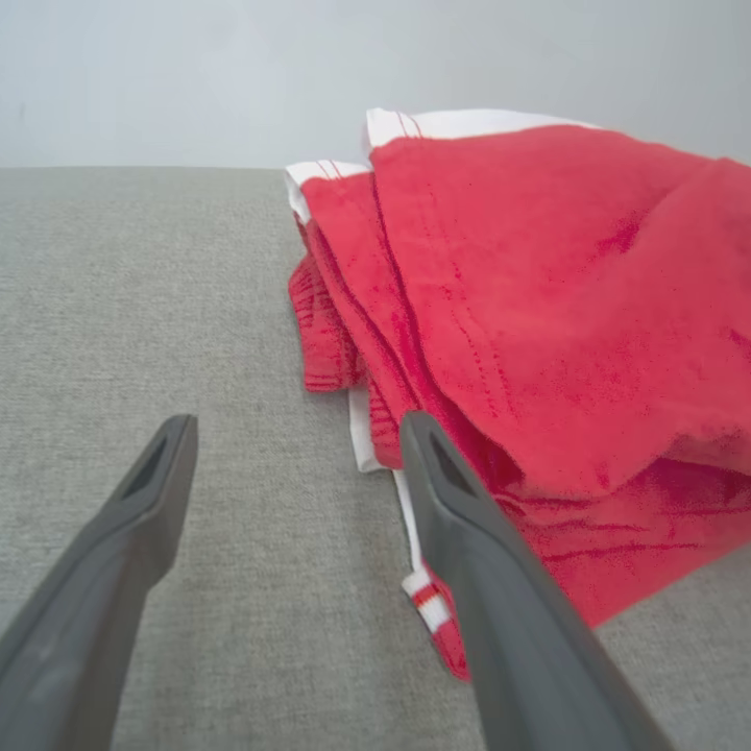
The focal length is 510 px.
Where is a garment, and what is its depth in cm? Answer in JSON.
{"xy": [586, 314], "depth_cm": 14.1}
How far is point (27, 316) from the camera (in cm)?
20.5
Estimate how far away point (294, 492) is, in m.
0.160
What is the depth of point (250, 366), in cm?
19.6
